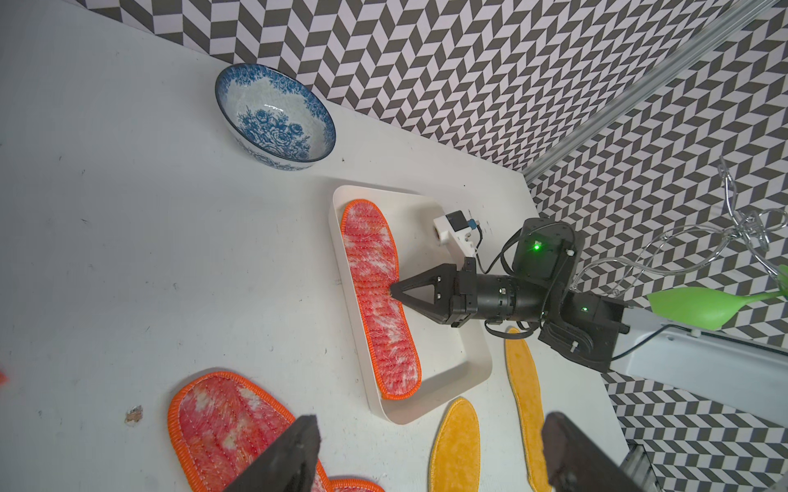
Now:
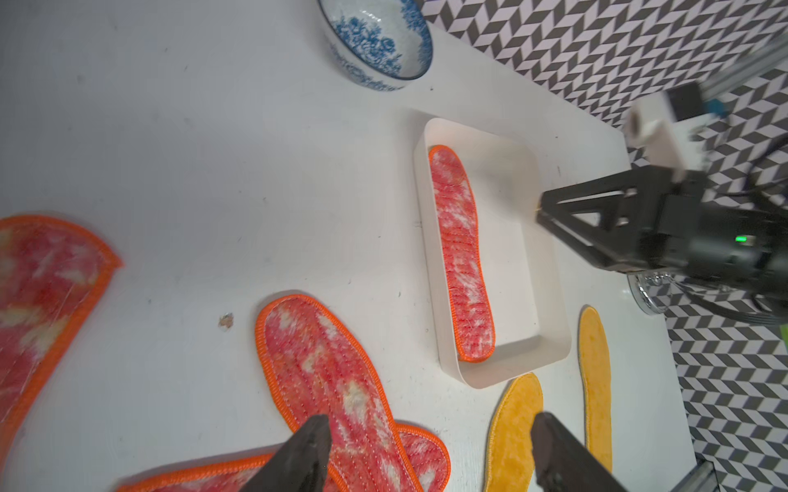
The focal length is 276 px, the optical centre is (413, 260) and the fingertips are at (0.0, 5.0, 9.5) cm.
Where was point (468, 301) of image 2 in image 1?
[388, 341]
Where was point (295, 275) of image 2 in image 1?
[210, 352]
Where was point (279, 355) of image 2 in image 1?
[196, 438]
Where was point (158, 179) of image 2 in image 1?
[52, 283]
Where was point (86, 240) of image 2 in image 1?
out of view
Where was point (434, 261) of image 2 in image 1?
[353, 311]
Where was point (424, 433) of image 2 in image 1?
[362, 483]
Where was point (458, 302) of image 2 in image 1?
[377, 343]
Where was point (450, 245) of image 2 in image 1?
[367, 291]
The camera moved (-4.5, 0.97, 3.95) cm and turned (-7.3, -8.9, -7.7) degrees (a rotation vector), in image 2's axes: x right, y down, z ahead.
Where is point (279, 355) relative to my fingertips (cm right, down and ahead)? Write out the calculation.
In image 1: (196, 438)
Lens distortion: small
Corrected for the turn = (196, 438) rotated by (7.3, 8.9, 7.7) degrees = (253, 355)
Disparity in x = 253 − 279 = -26 px
Pixels from centre = 253 − 413 = -160 px
Depth = (focal length × move right − pixels from centre × move ahead) / disparity = (276 × (-4.5) − (-160) × 3.95) / (-26) = (-1242 − (-632)) / (-26) = -610 / (-26) = 23.5 cm
Right of the camera ≈ -11.5 cm
Down from the camera ≈ 7.6 cm
From the fingertips = (right, down, depth) − fingertips = (-11.5, 7.6, 23.5) − (0.0, 5.0, 9.5) = (-11.5, 2.6, 14.0) cm
Is that point where the fingertips would close? no
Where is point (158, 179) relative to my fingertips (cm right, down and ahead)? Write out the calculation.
In image 1: (52, 283)
Lens distortion: small, but non-square pixels can throw off triangulation
Depth ≈ 21.3 cm
Right of the camera ≈ -19.8 cm
Down from the camera ≈ -5.9 cm
From the fingertips = (right, down, depth) − fingertips = (-19.8, -5.9, 21.3) − (0.0, 5.0, 9.5) = (-19.8, -10.9, 11.8) cm
Is that point where the fingertips would close? no
